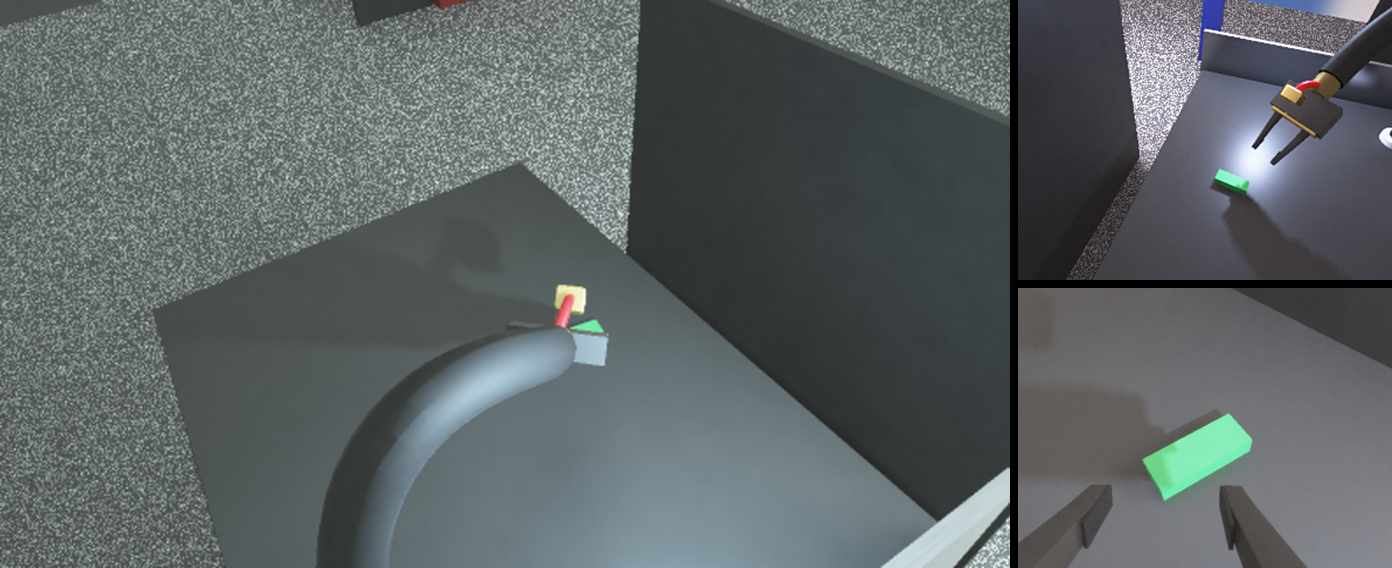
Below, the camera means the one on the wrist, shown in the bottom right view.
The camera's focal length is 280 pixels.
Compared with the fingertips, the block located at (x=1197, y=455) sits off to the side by 0.016 meters to the right.
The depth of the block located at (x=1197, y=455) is 0.200 meters.
